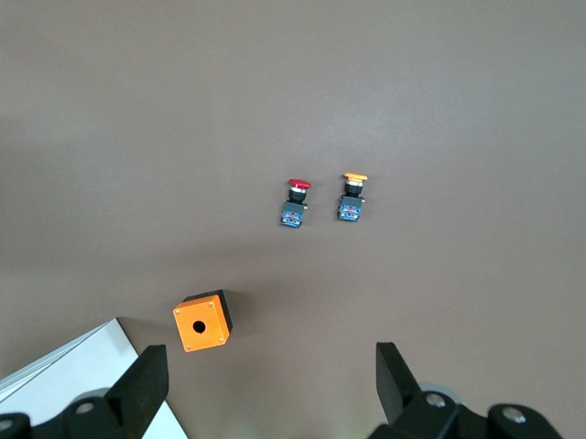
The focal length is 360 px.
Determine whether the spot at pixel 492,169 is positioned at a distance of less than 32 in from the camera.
Yes.
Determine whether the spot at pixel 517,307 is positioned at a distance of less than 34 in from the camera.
Yes.
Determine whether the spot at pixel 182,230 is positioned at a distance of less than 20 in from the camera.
No.
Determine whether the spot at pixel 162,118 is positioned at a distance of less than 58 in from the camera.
Yes.
